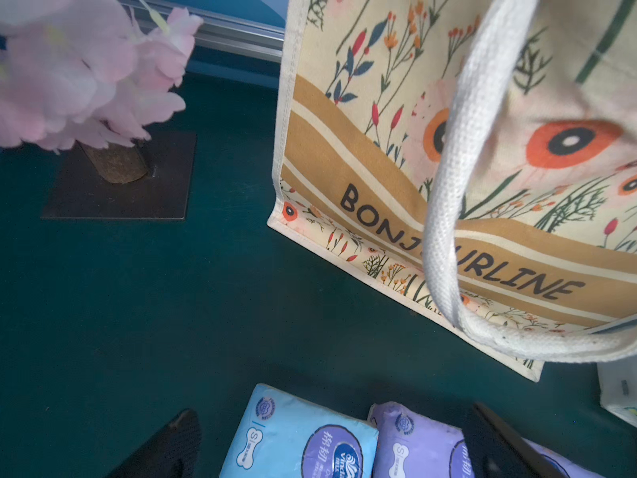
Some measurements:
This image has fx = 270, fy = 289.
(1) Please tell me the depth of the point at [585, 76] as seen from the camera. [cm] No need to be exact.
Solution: ~9 cm.
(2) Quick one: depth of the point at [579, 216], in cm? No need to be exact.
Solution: ~14 cm.
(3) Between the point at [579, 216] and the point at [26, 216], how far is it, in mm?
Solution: ~474 mm.
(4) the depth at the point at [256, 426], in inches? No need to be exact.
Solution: ~7 in.
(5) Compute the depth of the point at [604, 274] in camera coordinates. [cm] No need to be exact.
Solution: ~17 cm.
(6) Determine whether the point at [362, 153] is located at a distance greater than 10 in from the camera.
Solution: No.
